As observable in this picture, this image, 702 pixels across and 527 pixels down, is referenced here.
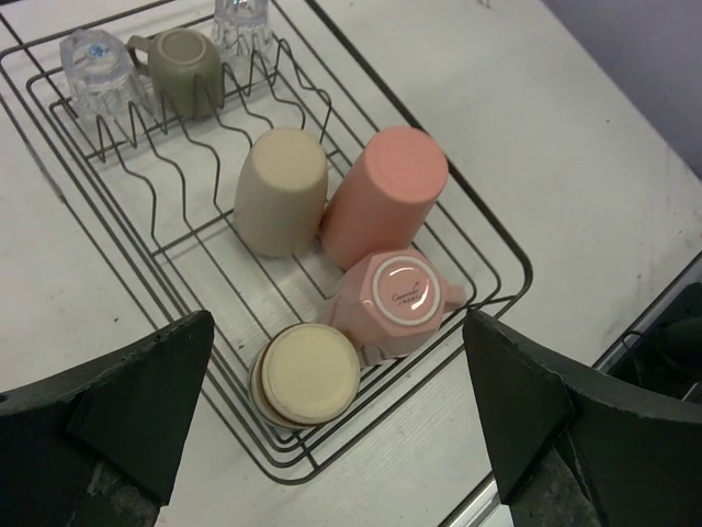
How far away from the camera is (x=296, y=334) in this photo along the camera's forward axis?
283 mm

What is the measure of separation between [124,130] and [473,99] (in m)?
0.396

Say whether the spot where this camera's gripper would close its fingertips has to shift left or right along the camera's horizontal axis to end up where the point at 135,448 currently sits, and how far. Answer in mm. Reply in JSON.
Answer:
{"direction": "left", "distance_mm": 43}

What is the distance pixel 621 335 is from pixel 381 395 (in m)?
0.294

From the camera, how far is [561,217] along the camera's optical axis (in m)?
0.509

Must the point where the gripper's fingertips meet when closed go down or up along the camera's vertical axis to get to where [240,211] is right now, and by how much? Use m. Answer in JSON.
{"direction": "up", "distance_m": 0.069}

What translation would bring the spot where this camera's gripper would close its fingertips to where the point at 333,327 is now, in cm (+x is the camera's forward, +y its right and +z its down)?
(17.2, -1.0, 2.1)

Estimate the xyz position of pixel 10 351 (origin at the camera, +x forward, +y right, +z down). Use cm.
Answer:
(33.2, -27.3, 6.7)

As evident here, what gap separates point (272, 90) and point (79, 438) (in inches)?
17.53

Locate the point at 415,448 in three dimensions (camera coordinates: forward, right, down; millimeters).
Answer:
(386, 52, 164)

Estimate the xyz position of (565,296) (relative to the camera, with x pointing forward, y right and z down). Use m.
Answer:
(0.475, 0.232, 0.034)

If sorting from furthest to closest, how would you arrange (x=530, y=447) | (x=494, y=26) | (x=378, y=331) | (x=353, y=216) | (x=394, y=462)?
(x=494, y=26) > (x=394, y=462) > (x=353, y=216) > (x=378, y=331) > (x=530, y=447)

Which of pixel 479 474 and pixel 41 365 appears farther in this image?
pixel 479 474

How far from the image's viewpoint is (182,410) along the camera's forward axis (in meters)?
0.124

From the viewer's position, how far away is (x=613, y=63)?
641 mm

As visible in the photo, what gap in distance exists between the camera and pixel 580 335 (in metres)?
0.464

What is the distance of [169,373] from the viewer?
0.115 metres

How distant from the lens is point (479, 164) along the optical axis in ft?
1.653

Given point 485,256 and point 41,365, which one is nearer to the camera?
point 41,365

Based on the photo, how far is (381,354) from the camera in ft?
0.997

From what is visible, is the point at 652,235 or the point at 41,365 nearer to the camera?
the point at 41,365

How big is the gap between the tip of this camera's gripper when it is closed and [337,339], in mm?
141

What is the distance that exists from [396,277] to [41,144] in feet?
1.158

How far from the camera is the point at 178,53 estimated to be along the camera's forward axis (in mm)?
363

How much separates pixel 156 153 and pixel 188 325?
338 millimetres

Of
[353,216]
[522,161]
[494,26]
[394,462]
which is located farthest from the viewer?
[494,26]

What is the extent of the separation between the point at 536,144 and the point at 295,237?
356mm
